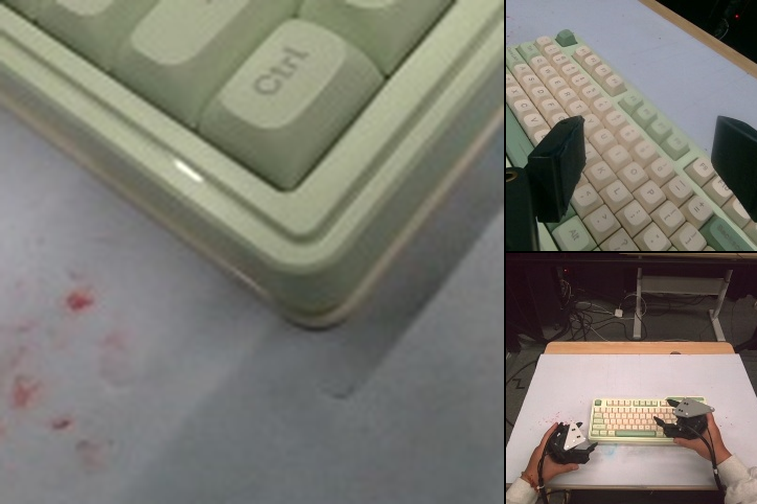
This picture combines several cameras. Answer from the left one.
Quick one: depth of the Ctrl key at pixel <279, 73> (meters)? Around 0.115 m.
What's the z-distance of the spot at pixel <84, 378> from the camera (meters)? Around 0.135 m.
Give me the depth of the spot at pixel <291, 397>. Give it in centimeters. Around 12.7 cm.
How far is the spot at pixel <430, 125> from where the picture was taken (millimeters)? Around 117 mm.
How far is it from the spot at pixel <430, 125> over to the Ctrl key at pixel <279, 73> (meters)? Around 0.023 m.
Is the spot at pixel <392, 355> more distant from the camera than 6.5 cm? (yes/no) Yes.
